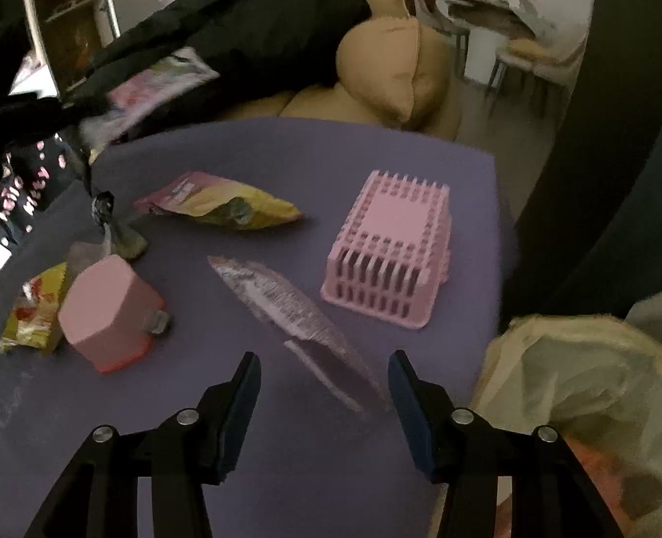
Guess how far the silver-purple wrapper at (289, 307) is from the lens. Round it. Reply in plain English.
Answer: The camera is 0.13 m from the silver-purple wrapper at (289, 307).
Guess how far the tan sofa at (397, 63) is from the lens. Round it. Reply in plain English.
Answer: The camera is 0.30 m from the tan sofa at (397, 63).
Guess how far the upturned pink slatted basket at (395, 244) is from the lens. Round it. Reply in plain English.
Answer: The camera is 0.14 m from the upturned pink slatted basket at (395, 244).
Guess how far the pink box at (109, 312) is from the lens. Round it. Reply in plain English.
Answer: The camera is 0.12 m from the pink box at (109, 312).
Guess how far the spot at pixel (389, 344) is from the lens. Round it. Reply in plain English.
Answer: The camera is 0.14 m from the spot at pixel (389, 344).
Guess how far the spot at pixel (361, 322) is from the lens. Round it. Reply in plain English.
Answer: The camera is 0.15 m from the spot at pixel (361, 322).
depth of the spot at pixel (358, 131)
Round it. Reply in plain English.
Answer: I'd estimate 0.28 m.
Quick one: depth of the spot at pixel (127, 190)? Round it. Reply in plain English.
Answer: Maybe 0.26 m.
